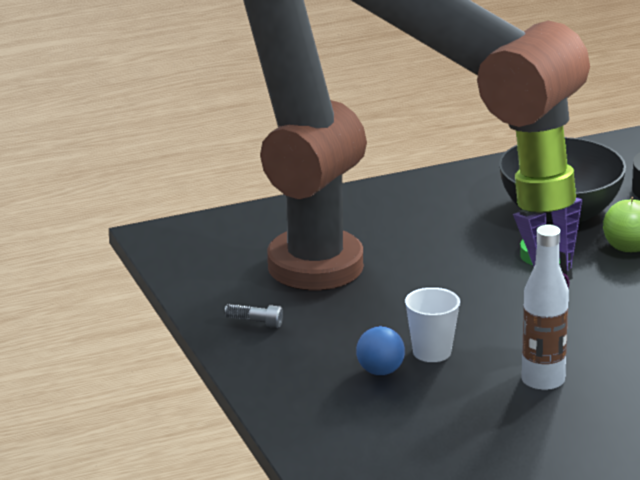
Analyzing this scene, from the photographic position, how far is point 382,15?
3.420 m

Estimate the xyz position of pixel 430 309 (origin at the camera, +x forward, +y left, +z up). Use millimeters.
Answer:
(3505, -155, -98)

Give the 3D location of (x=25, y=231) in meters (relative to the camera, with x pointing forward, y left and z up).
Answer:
(5.690, 0.672, 0.019)

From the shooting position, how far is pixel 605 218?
12.263 feet

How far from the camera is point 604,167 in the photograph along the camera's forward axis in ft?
12.759

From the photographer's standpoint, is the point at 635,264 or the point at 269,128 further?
the point at 269,128

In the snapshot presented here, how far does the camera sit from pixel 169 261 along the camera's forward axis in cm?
374.5

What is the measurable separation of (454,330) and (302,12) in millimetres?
501

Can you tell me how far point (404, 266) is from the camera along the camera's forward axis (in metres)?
3.722

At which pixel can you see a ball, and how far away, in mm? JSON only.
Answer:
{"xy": [380, 350], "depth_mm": 3411}

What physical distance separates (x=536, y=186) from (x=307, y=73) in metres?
0.391

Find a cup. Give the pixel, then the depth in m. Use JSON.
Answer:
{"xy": [432, 322], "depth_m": 3.439}

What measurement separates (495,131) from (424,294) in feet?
8.711

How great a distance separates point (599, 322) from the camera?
11.713ft

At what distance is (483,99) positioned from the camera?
336.1 cm

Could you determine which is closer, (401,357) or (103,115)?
(401,357)

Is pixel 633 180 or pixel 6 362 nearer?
pixel 633 180

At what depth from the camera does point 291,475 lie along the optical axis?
3237 millimetres

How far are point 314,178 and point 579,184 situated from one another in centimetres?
53.6
